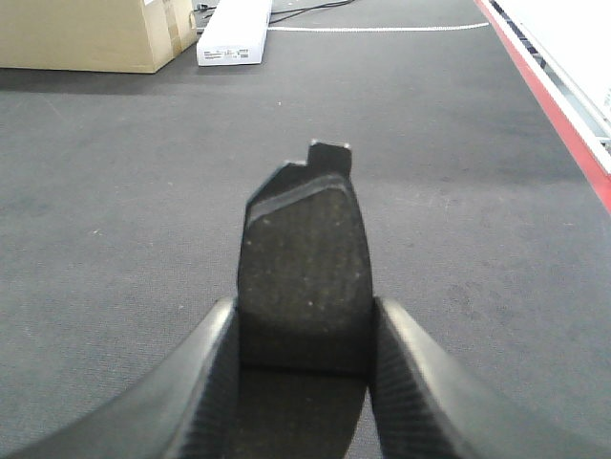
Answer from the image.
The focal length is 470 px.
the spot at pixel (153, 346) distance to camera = 0.43 m
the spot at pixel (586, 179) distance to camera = 0.63 m
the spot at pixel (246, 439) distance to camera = 0.12 m
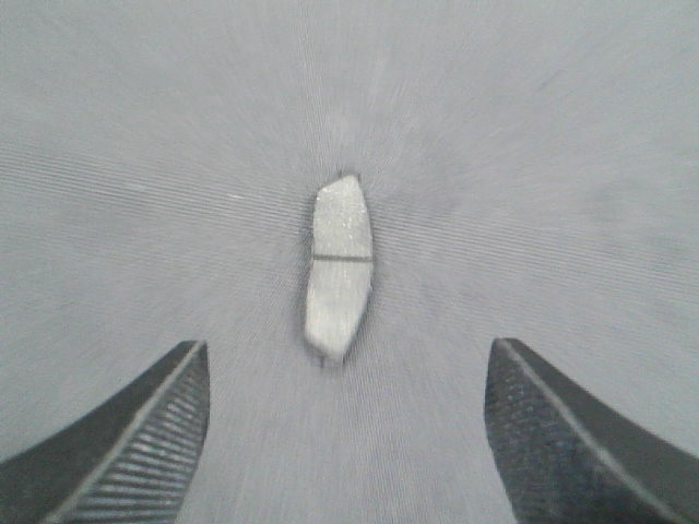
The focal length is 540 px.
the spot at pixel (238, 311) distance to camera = 0.32 m
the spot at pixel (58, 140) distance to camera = 0.35 m
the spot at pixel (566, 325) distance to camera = 0.33 m
